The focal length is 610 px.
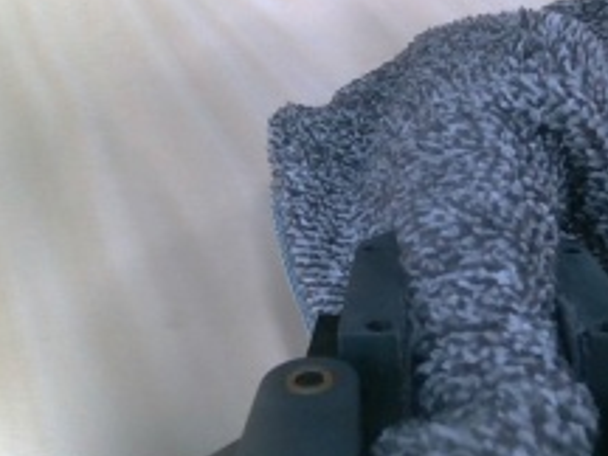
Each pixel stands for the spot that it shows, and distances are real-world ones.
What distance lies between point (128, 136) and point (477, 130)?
17.0cm

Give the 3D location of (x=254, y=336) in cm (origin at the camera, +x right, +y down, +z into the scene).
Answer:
(-1.3, 3.0, 17.4)

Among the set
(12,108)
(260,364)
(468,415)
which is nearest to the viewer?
(468,415)

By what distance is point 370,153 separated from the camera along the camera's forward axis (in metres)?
0.127

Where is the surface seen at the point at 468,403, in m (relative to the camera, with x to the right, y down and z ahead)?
(0.019, 0.020, 0.066)

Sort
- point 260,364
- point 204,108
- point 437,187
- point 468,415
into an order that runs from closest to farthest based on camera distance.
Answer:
point 468,415, point 437,187, point 260,364, point 204,108

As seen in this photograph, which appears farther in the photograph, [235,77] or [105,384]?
[235,77]

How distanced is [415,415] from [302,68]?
0.180 meters

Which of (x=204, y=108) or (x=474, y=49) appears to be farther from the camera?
(x=204, y=108)

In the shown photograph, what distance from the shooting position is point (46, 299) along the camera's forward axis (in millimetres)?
203

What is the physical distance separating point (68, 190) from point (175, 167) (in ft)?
0.126

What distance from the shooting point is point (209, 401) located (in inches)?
6.55

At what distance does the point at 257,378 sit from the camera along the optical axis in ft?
0.544

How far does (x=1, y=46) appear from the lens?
0.961 feet

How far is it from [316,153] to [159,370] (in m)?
0.079

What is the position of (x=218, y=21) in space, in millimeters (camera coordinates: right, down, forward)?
(-33, -84, 261)

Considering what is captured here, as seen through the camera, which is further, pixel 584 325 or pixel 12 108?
pixel 12 108

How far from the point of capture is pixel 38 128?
0.829 feet

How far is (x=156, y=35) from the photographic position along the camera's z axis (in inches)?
10.54

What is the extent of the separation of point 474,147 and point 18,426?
15.1 centimetres

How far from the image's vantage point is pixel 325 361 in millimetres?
73

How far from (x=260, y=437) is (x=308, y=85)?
179 millimetres

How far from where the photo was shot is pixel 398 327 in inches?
2.88
